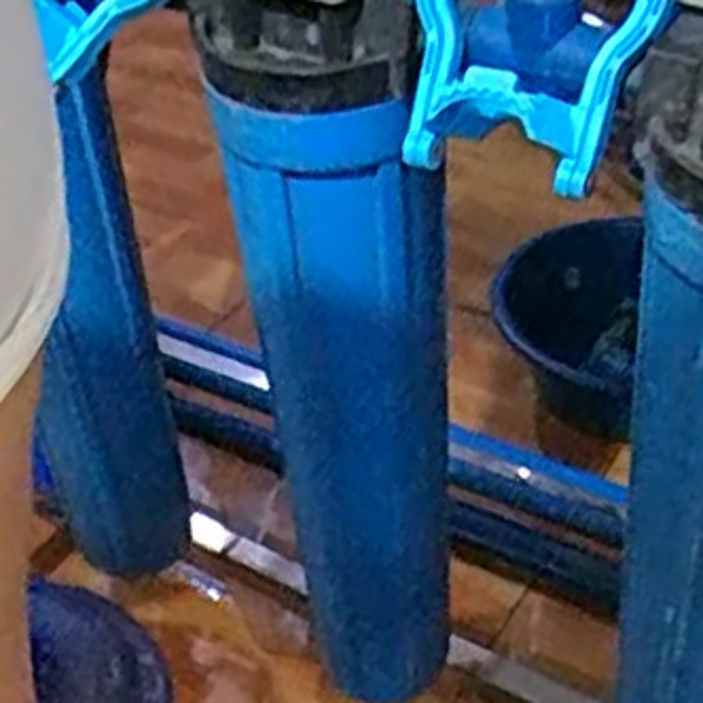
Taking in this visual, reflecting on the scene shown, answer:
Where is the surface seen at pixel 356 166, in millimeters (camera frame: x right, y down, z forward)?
(3, -94, 628)

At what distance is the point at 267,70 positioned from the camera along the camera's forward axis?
613mm

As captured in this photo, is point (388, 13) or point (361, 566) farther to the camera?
point (361, 566)

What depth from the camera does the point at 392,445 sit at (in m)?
0.754

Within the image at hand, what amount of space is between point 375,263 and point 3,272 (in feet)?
1.499

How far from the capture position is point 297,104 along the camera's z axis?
0.593 metres

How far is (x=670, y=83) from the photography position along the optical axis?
1.718 ft

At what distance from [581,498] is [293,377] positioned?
19.88 inches

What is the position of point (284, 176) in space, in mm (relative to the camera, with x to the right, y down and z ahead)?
(-34, -89, 634)

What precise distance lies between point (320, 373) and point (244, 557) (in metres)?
0.473

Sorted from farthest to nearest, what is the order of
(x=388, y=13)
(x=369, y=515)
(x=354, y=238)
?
(x=369, y=515)
(x=354, y=238)
(x=388, y=13)

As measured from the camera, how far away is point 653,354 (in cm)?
59.8

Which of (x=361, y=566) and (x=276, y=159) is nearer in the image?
(x=276, y=159)

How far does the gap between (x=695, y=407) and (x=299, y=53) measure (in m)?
0.261

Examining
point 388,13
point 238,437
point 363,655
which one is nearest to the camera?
point 388,13

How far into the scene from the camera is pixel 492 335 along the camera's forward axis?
5.127 ft

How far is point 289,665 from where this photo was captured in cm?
127.4

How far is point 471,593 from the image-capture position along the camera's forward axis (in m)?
1.370

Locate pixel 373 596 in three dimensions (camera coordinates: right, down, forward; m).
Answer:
(0.015, 0.168, 0.844)

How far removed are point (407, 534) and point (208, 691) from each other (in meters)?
0.536

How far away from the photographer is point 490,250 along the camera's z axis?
178.3 centimetres
